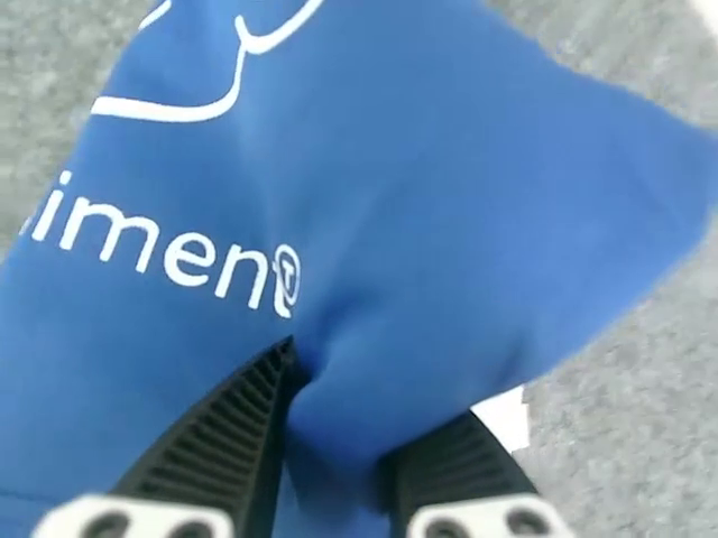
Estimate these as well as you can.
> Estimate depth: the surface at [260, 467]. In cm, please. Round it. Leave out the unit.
9
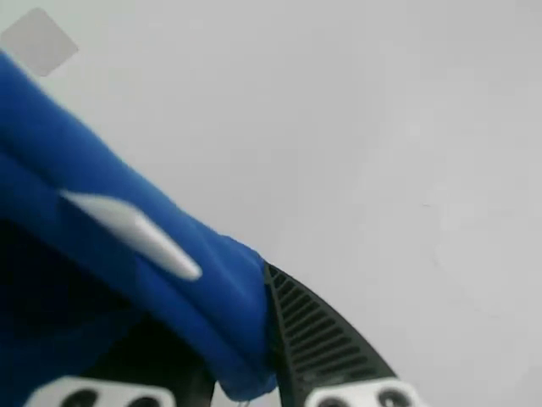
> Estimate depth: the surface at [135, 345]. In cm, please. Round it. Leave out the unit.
9
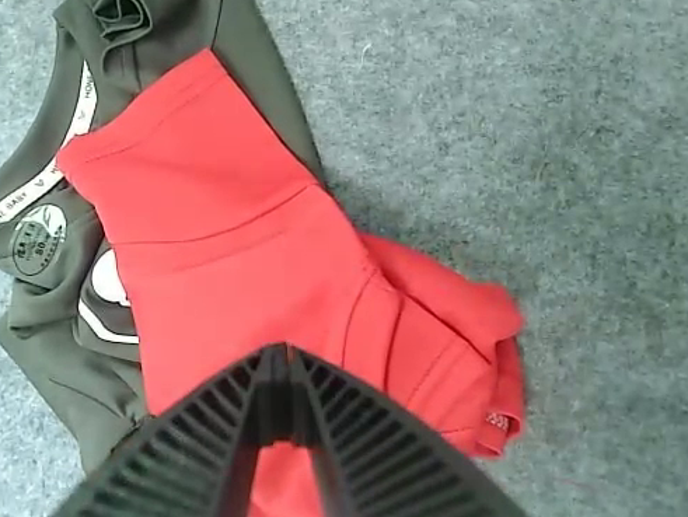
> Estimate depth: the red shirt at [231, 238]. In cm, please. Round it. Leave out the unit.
27
